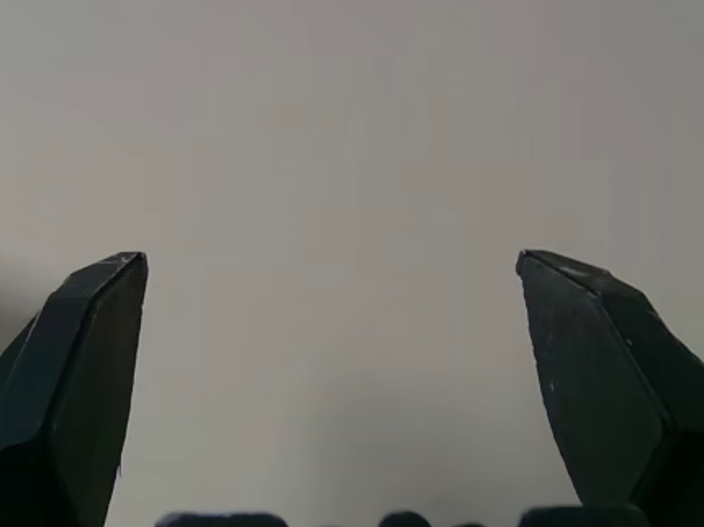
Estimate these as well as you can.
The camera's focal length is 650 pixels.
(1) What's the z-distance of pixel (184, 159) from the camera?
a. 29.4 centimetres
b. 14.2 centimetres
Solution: a
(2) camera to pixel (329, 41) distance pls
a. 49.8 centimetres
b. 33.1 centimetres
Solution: b
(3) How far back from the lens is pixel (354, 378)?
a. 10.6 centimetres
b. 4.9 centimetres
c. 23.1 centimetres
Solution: c
